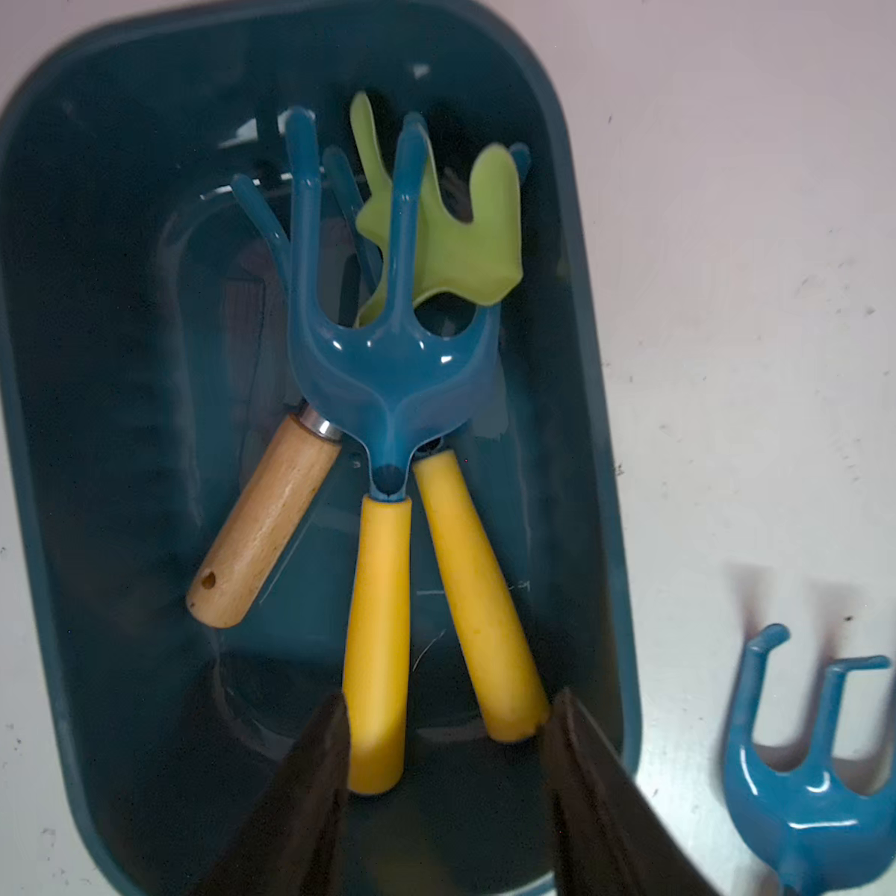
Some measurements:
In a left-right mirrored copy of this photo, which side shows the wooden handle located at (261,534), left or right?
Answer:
right
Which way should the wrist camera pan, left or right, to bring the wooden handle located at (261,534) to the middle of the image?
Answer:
left
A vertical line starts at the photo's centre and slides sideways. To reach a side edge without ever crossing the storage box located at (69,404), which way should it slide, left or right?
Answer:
right
